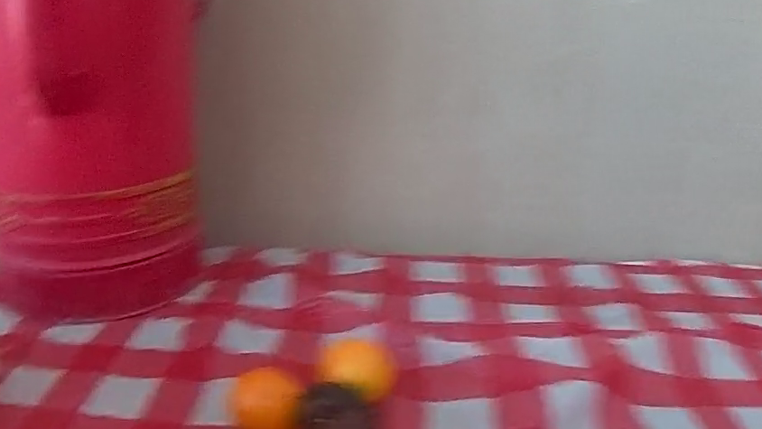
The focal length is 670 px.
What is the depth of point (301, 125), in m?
0.478
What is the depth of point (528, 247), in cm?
51.5
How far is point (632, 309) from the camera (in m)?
0.419
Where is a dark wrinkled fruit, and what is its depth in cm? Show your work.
Position in the image: (336, 420)
Edges: (300, 424), (378, 424)
Size in the image = 378 − 300 = 78 px
True size ≈ 3.1 cm
Depth = focal length × true size / size in the image = 670 × 3.1 / 78 = 26.6 cm
